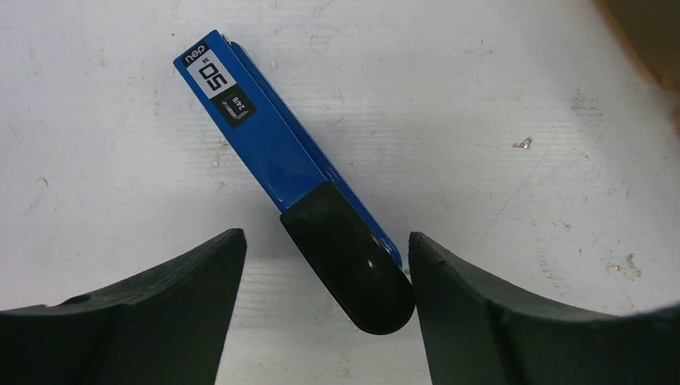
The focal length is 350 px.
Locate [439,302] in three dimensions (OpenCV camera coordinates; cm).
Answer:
(3.0, 3.2, 10.3)

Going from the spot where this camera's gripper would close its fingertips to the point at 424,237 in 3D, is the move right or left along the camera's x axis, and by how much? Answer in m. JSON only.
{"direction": "right", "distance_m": 0.038}

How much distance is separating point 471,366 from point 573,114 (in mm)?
168

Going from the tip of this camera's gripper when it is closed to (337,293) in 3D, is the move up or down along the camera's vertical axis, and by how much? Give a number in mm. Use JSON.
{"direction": "down", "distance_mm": 20}

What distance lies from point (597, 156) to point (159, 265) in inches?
8.63

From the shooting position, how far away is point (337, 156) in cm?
18.5

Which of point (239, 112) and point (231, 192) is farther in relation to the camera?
point (231, 192)

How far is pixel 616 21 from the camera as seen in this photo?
17.7 cm

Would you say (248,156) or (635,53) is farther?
(635,53)

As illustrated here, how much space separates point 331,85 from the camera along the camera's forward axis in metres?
0.18

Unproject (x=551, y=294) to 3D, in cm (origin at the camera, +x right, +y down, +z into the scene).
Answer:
(12.4, 5.7, 19.9)

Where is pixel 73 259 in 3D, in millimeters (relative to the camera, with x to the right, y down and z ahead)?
(-144, 34, 186)

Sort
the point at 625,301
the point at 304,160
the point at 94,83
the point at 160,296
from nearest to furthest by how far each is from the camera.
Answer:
the point at 160,296 < the point at 304,160 < the point at 94,83 < the point at 625,301

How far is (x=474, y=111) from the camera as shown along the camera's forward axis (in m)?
0.18

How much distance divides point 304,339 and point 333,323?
0.02 m

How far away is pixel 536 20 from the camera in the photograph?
0.591ft

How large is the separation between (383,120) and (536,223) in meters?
0.10

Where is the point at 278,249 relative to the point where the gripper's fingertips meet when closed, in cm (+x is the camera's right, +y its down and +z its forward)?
(-2.7, 1.2, 4.0)

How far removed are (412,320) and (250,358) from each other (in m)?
0.10

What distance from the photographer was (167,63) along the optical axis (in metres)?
0.18

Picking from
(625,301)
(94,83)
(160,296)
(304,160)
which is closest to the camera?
(160,296)

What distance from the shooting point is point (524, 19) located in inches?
7.08

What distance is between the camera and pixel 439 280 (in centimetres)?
10.3

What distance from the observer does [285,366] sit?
0.20 meters

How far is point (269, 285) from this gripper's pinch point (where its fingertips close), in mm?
63

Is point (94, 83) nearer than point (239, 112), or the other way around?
point (239, 112)
